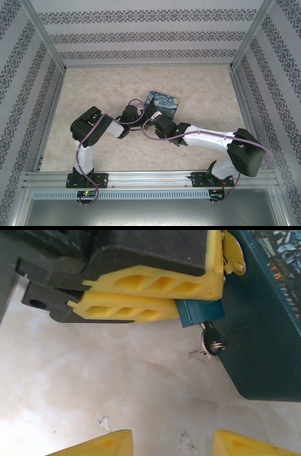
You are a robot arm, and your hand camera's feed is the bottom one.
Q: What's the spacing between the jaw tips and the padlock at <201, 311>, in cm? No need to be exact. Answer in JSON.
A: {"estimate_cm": 6}
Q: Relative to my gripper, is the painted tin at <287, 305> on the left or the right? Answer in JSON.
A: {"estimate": "right"}
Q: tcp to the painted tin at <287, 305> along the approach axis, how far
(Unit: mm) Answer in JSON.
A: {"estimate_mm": 34}
